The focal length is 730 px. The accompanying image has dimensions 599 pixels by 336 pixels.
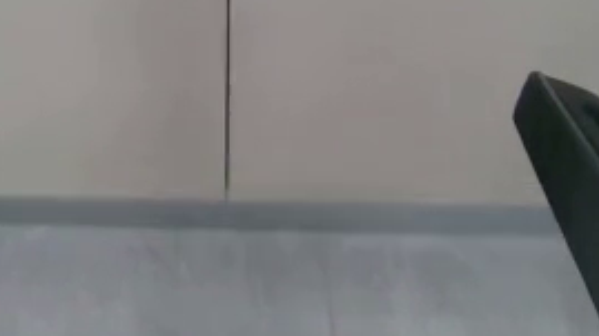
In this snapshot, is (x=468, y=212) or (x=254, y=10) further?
(x=468, y=212)

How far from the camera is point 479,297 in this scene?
956mm

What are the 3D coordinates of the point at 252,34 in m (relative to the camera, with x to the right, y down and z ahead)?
(-0.046, -0.128, 0.695)

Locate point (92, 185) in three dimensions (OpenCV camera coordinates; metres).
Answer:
(-0.244, 0.021, 0.837)

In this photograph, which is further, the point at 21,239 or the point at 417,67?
the point at 21,239

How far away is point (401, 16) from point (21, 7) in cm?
35.6

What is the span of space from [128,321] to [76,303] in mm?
71

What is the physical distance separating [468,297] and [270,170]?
0.310 metres

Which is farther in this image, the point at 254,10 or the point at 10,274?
the point at 10,274

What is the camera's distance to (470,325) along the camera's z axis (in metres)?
0.927

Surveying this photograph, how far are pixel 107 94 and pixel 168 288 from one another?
0.298 m

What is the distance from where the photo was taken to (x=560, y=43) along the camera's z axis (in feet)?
2.397

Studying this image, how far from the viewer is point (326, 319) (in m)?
0.916

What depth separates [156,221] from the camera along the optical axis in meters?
0.983

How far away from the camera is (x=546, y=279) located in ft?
3.225

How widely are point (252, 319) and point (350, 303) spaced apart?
0.410ft

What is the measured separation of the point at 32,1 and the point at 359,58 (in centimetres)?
31.9

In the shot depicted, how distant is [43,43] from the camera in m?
0.680

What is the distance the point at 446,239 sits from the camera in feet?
3.338

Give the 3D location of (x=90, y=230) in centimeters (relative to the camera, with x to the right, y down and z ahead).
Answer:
(-28.8, 8.6, 97.7)

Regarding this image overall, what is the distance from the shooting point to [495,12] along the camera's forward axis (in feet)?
2.290
